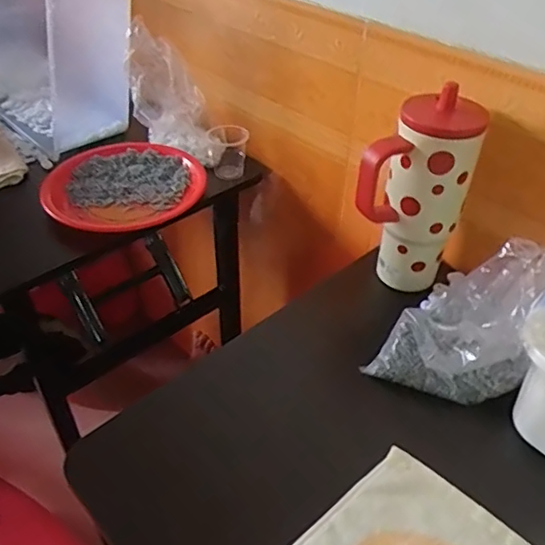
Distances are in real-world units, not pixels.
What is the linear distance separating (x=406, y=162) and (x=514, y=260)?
0.143 meters

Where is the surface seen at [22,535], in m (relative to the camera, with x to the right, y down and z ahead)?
(-0.412, 0.434, 0.898)

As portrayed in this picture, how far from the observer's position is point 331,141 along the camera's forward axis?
2.611 ft

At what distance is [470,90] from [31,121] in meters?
0.811

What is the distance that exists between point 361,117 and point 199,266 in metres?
0.756

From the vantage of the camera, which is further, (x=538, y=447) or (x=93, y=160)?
(x=93, y=160)

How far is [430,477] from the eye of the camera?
47.9cm

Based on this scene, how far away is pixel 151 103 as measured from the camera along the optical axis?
0.971 meters

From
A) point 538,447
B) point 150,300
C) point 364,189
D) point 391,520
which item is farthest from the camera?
point 150,300

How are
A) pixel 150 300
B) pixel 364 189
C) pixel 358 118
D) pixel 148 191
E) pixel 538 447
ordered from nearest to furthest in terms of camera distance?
pixel 538 447
pixel 364 189
pixel 358 118
pixel 148 191
pixel 150 300

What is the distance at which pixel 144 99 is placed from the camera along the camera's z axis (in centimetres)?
97.1

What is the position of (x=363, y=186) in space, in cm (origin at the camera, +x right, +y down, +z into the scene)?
(9.3, -8.8, 56.4)

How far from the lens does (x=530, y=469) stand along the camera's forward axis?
51.8 cm

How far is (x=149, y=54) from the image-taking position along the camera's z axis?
90.2cm

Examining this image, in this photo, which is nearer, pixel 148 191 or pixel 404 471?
pixel 404 471

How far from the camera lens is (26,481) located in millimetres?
1360

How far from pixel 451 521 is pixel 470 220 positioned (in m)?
0.349

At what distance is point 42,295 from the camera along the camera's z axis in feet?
3.376

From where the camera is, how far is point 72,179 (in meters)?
0.832

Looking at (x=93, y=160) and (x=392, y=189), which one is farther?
(x=93, y=160)

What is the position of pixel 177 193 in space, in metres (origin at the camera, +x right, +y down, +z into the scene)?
(-0.145, -0.120, 0.839)

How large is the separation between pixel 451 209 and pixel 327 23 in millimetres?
301

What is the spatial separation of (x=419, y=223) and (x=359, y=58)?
24.9cm
